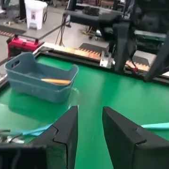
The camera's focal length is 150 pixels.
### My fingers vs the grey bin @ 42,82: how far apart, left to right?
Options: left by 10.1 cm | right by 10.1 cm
left by 10.1 cm

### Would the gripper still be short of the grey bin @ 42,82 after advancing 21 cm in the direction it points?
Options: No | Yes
Yes

